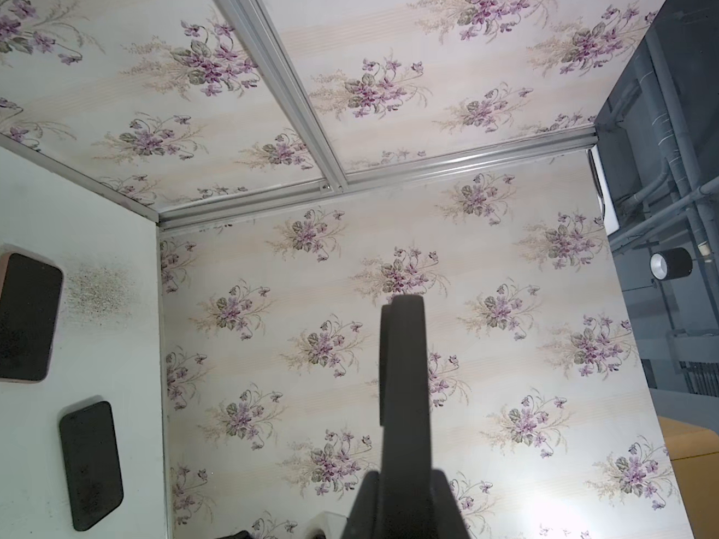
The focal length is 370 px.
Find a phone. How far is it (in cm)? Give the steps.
Position in the image: (27, 285)
Edge pixels: (9, 380), (33, 258)
Size in the image = √((33 − 9)² + (380 − 258)²) = 124 px
Physical size ≈ 14.8 cm
Distance = focal length × physical size ÷ size in the image = 370 × 14.8 ÷ 124 = 44.2 cm
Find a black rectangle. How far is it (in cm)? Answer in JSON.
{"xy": [86, 426], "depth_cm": 52.3}
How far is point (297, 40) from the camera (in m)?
0.494
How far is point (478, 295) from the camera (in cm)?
79.2
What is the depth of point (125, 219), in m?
0.677
